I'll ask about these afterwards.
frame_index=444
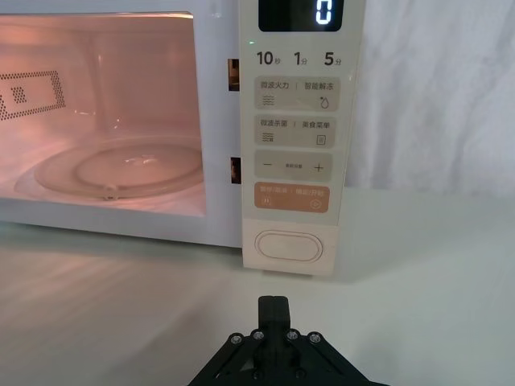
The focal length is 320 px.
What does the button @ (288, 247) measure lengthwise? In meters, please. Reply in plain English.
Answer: Tip to tip, the button @ (288, 247) measures about 0.057 meters.
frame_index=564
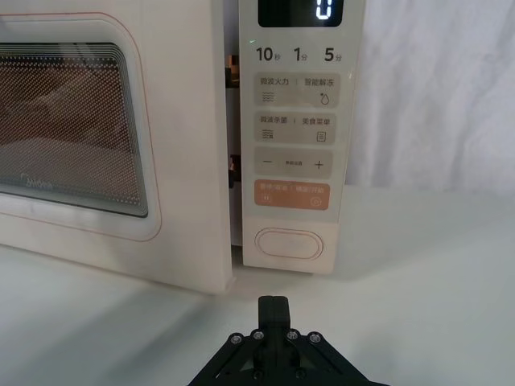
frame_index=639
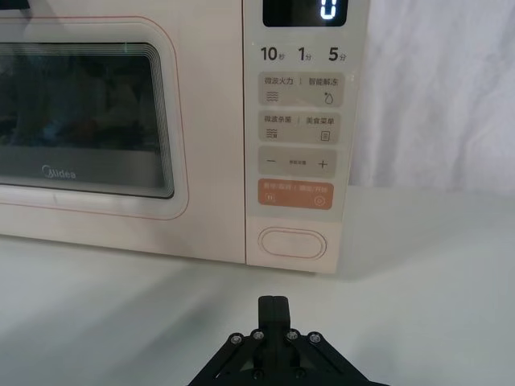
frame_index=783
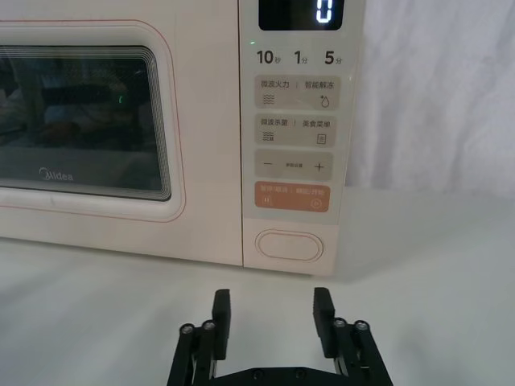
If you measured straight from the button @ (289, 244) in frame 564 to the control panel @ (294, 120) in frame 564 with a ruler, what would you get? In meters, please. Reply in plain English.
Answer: The distance separating the button @ (289, 244) in frame 564 and the control panel @ (294, 120) in frame 564 is roughly 0.103 meters.
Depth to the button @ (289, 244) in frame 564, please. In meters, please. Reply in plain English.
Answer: Looking through the camera, the button @ (289, 244) in frame 564 is about 0.268 meters away.
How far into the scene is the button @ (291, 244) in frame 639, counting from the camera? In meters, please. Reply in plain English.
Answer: The button @ (291, 244) in frame 639 has a depth from the camera of 0.269 meters.
